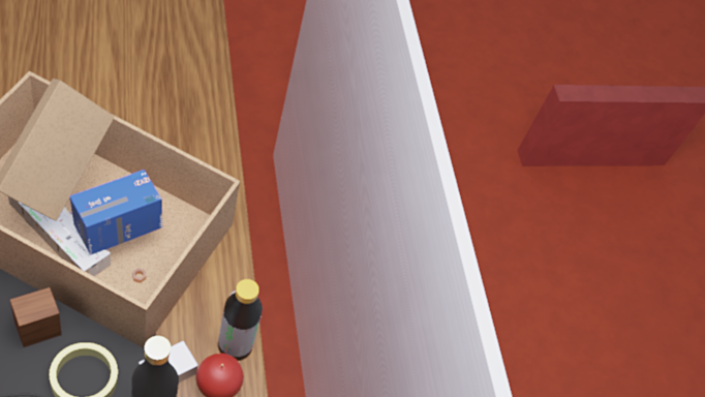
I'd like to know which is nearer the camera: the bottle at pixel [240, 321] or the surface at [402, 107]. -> the bottle at pixel [240, 321]
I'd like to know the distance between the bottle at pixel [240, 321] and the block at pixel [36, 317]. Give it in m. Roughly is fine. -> about 0.3m
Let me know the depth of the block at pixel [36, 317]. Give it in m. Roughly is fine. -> about 1.3m
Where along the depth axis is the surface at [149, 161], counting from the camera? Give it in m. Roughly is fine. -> about 1.5m
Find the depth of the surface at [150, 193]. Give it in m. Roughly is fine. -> about 1.4m
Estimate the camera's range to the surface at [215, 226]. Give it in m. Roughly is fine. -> about 1.4m
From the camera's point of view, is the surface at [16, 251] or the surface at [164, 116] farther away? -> the surface at [164, 116]
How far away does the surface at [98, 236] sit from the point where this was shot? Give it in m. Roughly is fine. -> about 1.4m
